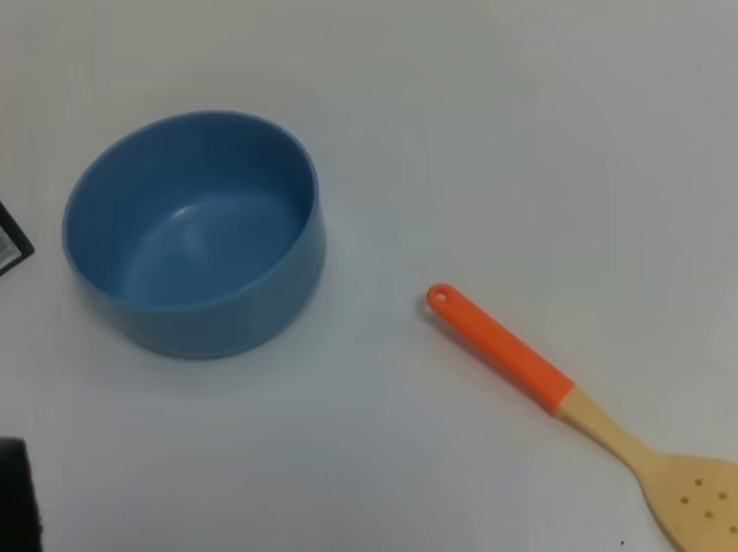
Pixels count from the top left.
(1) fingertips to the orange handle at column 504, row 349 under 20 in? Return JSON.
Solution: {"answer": true}
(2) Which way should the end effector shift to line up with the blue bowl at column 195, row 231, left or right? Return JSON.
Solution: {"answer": "left"}
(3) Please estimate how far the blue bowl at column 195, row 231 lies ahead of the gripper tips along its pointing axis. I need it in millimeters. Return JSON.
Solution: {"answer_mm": 342}
